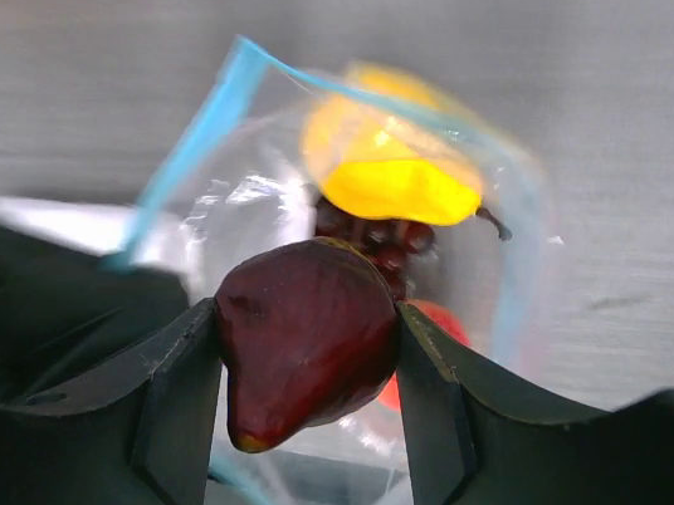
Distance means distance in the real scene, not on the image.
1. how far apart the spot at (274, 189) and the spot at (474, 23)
16.6 cm
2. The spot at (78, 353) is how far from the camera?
15.4 cm
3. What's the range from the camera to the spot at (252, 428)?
10.3 cm
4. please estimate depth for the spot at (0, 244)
13.5 cm
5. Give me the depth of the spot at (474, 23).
30.3 cm
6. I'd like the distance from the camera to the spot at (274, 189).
34.9 cm
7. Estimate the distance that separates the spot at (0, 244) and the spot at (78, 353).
4.1 cm
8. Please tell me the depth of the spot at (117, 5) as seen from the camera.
34.5 cm
